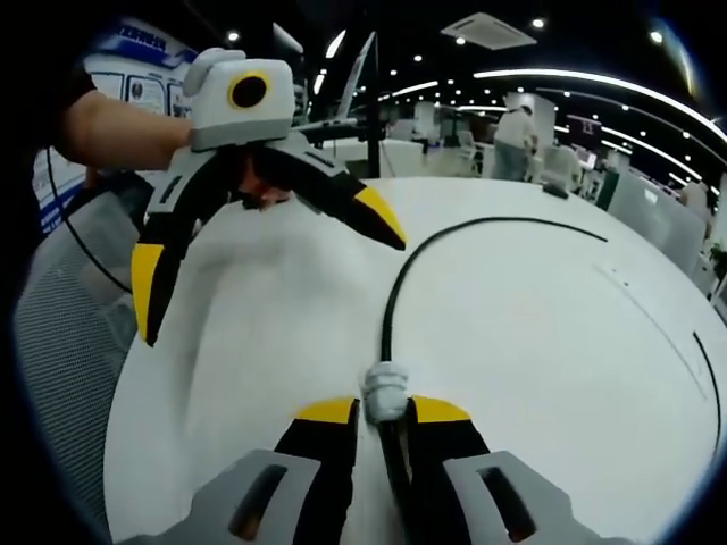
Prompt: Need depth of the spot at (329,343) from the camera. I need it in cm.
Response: 16.2

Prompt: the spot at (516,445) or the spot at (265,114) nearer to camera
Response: spot at (516,445)

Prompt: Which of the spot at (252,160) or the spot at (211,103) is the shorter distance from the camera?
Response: spot at (211,103)

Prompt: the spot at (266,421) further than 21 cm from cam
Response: no

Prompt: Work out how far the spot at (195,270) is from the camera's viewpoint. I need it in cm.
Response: 24.0

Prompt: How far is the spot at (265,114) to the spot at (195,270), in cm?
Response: 21.1

